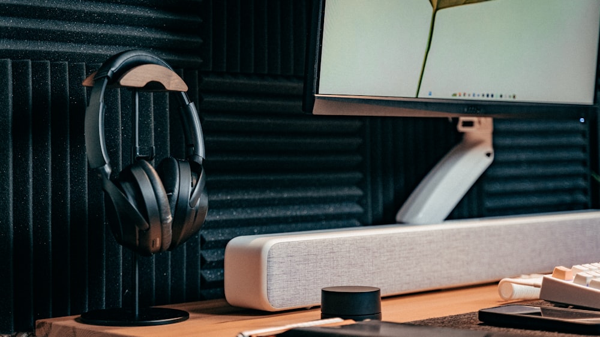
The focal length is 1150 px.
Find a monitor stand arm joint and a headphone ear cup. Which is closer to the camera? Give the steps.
Monitor stand arm joint: pixel (451, 175), depth ≈ 147.7 cm
Headphone ear cup: pixel (158, 203), depth ≈ 111.7 cm
Depths: 111.7 < 147.7
Closer: headphone ear cup
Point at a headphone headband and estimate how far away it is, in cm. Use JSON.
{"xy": [99, 109], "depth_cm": 113.1}
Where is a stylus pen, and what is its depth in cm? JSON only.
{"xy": [293, 325], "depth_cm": 101.5}
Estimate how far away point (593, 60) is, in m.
1.573
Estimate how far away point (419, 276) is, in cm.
134.1
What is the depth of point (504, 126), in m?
1.713
